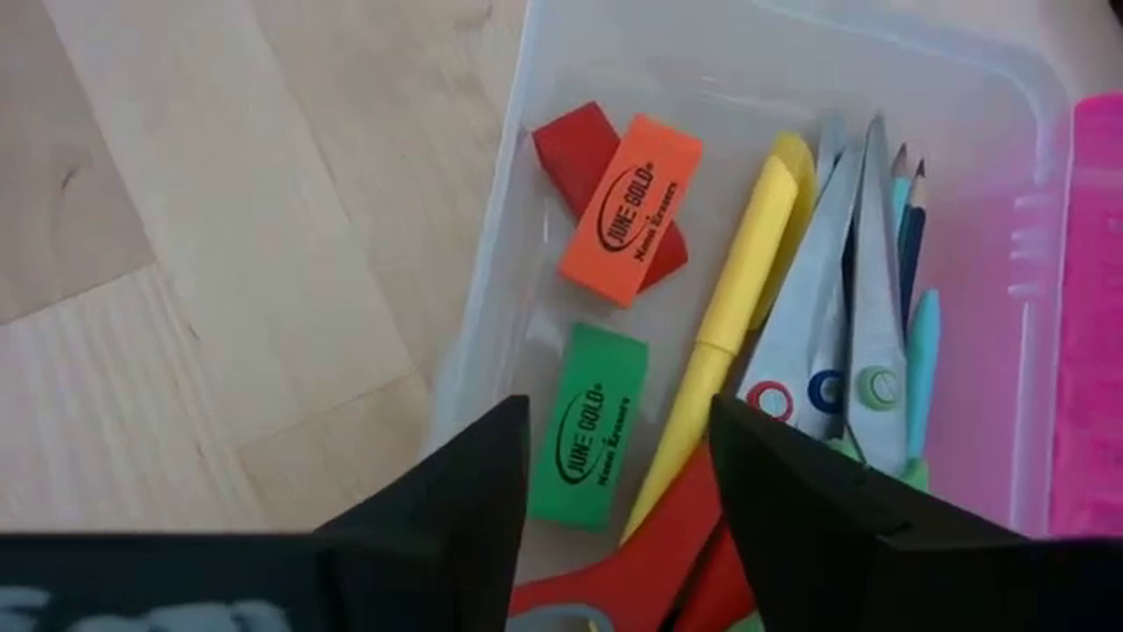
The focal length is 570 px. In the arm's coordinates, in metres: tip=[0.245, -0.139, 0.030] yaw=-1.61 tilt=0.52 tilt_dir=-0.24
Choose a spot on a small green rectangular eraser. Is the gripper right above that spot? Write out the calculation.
Small green rectangular eraser: at (579, 464)
Spot straight below the gripper: (593, 412)
Error right in the image ≈ -0.003 m
Error up in the image ≈ -0.013 m
Image right, in the arm's axes = (cos(yaw), sin(yaw)) = (cos(-1.61), sin(-1.61)) = (-0.039, -0.999)
Image up, in the arm's axes = (-sin(yaw), cos(yaw)) = (0.999, -0.039)
Move = error right × image right + error up × image up = -0.003 × (-0.039, -0.999) + (-0.013) × (0.999, -0.039) = (-0.013, 0.004) m
New position = tip + move = (0.245, -0.139) + (-0.013, 0.004) = (0.232, -0.135) m
Distance to move = √((-0.013)² + 0.004²) = 0.014 m
Lined up (within 0.02 m)? 0.014 < 0.02, so yes
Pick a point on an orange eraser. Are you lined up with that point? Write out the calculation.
Orange eraser: at (641, 190)
Spot straight below the gripper: (593, 412)
Error right in the image ≈ 0.010 m
Error up in the image ≈ 0.053 m
Image right, in the arm's axes = (cos(yaw), sin(yaw)) = (cos(-1.61), sin(-1.61)) = (-0.039, -0.999)
Image up, in the arm's axes = (-sin(yaw), cos(yaw)) = (0.999, -0.039)
Move = error right × image right + error up × image up = 0.010 × (-0.039, -0.999) + 0.053 × (0.999, -0.039) = (0.053, -0.012) m
New position = tip + move = (0.245, -0.139) + (0.053, -0.012) = (0.298, -0.151) m
Distance to move = √(0.053² + (-0.012)²) = 0.054 m
Lined up (within 0.02 m)? 0.054 ≥ 0.02, so no
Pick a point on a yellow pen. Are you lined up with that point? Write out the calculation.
Yellow pen: at (750, 257)
Spot straight below the gripper: (593, 412)
Error right in the image ≈ 0.040 m
Error up in the image ≈ 0.040 m
Image right, in the arm's axes = (cos(yaw), sin(yaw)) = (cos(-1.61), sin(-1.61)) = (-0.039, -0.999)
Image up, in the arm's axes = (-sin(yaw), cos(yaw)) = (0.999, -0.039)
Move = error right × image right + error up × image up = 0.040 × (-0.039, -0.999) + 0.040 × (0.999, -0.039) = (0.038, -0.042) m
New position = tip + move = (0.245, -0.139) + (0.038, -0.042) = (0.283, -0.181) m
Distance to move = √(0.038² + (-0.042)²) = 0.057 m
Lined up (within 0.02 m)? 0.057 ≥ 0.02, so no
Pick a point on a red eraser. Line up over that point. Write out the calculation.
Red eraser: at (574, 141)
Spot straight below the gripper: (593, 412)
Error right in the image ≈ -0.006 m
Error up in the image ≈ 0.069 m
Image right, in the arm's axes = (cos(yaw), sin(yaw)) = (cos(-1.61), sin(-1.61)) = (-0.039, -0.999)
Image up, in the arm's axes = (-sin(yaw), cos(yaw)) = (0.999, -0.039)
Move = error right × image right + error up × image up = -0.006 × (-0.039, -0.999) + 0.069 × (0.999, -0.039) = (0.069, 0.003) m
New position = tip + move = (0.245, -0.139) + (0.069, 0.003) = (0.314, -0.136) m
Distance to move = √(0.069² + 0.003²) = 0.069 m
Already lined up (within 0.02 m)? 0.069 ≥ 0.02, so no
